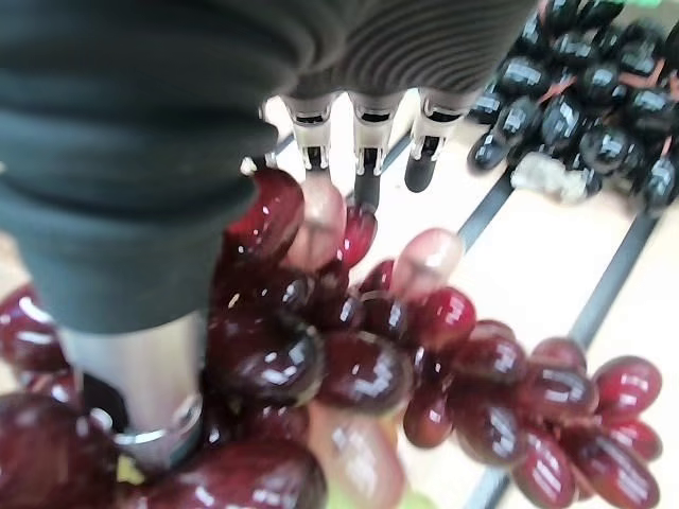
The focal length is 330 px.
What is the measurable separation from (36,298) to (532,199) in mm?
277

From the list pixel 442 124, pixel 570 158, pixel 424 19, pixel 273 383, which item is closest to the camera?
pixel 424 19

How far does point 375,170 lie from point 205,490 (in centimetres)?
12.7

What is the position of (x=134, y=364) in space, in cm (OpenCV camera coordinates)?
(-3.6, 1.8, 6.4)

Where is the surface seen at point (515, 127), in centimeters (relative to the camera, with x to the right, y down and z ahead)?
(12.9, -9.6, 22.8)

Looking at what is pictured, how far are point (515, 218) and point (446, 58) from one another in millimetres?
197

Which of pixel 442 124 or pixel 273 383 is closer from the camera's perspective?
pixel 273 383

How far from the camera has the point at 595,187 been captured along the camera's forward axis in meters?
0.224

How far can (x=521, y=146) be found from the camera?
241 millimetres

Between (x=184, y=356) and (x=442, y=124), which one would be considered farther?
(x=442, y=124)

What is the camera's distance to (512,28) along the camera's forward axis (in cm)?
6.9

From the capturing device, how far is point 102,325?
58 millimetres

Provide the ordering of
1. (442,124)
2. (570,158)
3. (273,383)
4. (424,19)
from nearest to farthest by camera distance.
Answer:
1. (424,19)
2. (273,383)
3. (442,124)
4. (570,158)

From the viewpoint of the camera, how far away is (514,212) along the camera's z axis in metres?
0.239

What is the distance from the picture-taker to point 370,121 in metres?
0.127

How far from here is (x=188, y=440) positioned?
0.079m

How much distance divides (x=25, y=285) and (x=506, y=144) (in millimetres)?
270

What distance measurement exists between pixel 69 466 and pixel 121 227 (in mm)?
54

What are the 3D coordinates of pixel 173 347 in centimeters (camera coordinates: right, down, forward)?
(-3.0, 1.5, 6.6)

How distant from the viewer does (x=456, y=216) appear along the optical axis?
9.62 inches

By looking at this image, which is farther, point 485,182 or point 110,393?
point 485,182

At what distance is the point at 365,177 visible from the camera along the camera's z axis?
0.147 meters
